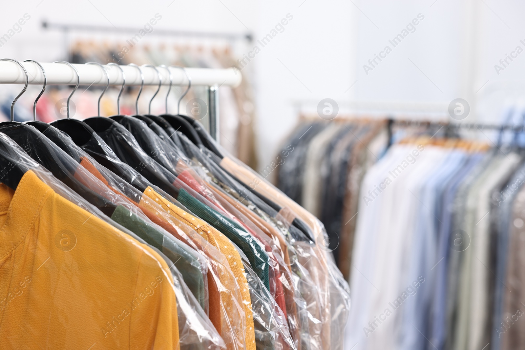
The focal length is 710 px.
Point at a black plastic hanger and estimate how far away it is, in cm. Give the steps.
Pixel: (132, 149)
Opposite edges: (102, 117), (174, 196)
Span in the image = sqrt((174 - 102)^2 + (196 - 117)^2) = 107 px
Actual span: about 18.0 cm
Distance from the camera = focal length * actual span / span in the image = 710 * 18.0 / 107 = 119.4 cm
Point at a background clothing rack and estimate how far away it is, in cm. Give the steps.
Pixel: (157, 31)
Opposite edges: (42, 25), (251, 37)
Span in the image = sqrt((251 - 42)^2 + (37 - 25)^2) = 209 px
Actual span: about 94.9 cm
Distance from the camera = focal length * actual span / span in the image = 710 * 94.9 / 209 = 322.4 cm
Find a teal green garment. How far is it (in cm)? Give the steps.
Pixel: (168, 249)
Opposite edges: (117, 206), (207, 291)
Span in the image = sqrt((207 - 117)^2 + (291 - 206)^2) = 124 px
Actual span: about 17.3 cm
Distance from the camera = focal length * actual span / span in the image = 710 * 17.3 / 124 = 99.1 cm
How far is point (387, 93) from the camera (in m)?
3.31
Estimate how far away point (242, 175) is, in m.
1.31
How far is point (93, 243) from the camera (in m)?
0.99
